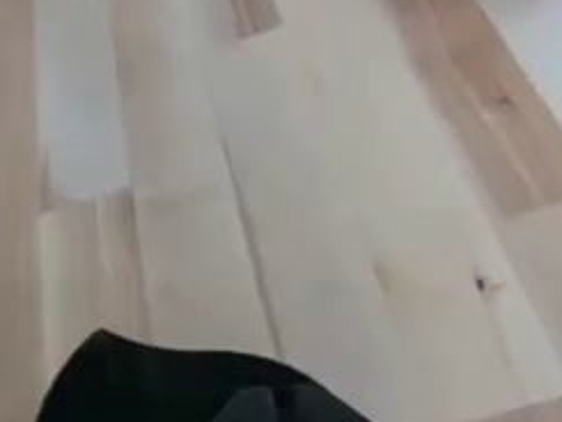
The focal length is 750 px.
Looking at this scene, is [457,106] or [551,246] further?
[457,106]

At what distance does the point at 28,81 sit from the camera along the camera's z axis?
0.40 m

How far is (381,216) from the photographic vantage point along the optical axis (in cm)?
29.7

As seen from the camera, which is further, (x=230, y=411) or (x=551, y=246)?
(x=551, y=246)

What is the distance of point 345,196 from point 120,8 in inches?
7.72

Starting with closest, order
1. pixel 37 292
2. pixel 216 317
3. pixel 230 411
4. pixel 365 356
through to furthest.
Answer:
pixel 230 411
pixel 365 356
pixel 216 317
pixel 37 292

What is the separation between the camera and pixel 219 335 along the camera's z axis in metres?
0.27

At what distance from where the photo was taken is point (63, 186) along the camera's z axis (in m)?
0.34

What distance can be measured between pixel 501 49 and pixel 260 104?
0.11 m

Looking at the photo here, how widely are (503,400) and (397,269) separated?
6.2cm

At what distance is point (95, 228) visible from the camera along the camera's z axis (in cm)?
31.8

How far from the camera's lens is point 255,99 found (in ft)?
1.16

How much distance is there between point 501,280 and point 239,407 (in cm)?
19.3

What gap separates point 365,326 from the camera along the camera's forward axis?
26.6 centimetres

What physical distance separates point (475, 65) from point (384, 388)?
0.535 feet

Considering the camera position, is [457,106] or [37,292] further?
[457,106]

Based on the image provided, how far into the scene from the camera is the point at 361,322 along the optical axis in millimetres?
267

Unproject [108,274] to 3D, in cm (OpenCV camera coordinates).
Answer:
(-7.1, 2.6, 30.1)

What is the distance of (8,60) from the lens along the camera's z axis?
411 millimetres

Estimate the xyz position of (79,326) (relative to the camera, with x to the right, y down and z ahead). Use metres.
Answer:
(-0.080, 0.046, 0.285)

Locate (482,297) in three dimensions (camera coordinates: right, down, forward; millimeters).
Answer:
(70, 31, 266)

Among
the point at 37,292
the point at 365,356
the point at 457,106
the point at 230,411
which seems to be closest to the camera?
the point at 230,411

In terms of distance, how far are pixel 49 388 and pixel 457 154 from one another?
18.7cm
